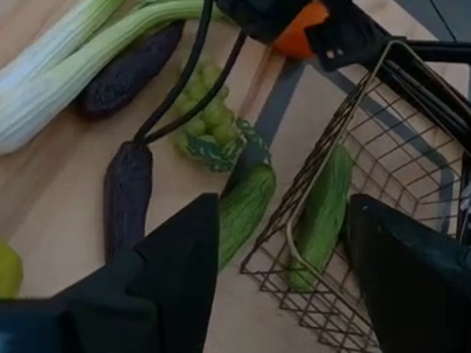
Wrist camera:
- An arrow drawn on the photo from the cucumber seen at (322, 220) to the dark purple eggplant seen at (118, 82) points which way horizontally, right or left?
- Left
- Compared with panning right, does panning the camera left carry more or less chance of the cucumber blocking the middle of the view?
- Less
